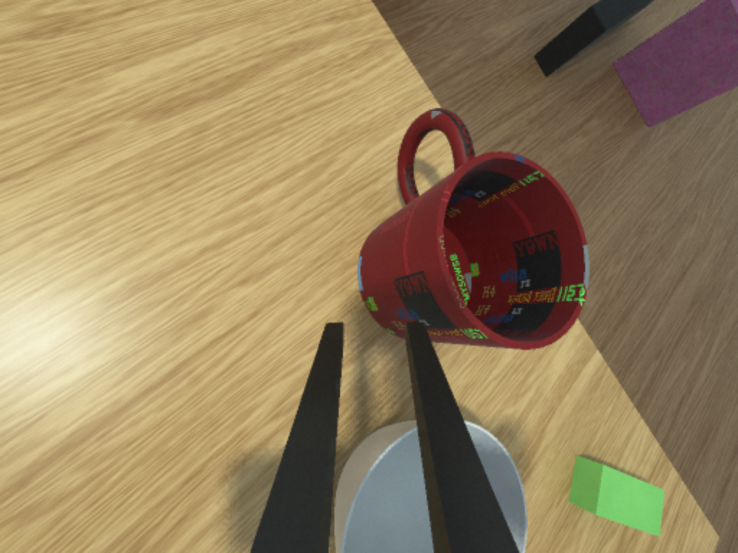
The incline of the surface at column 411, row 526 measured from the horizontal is 0°.
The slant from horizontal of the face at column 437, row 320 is 89°.
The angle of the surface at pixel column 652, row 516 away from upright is 90°.
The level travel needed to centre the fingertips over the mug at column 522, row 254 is 80 mm.
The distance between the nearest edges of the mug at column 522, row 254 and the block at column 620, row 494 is 143 mm.
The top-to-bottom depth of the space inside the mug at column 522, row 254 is 79 mm.
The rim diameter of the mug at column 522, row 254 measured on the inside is 80 mm.
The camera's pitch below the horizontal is 65°.
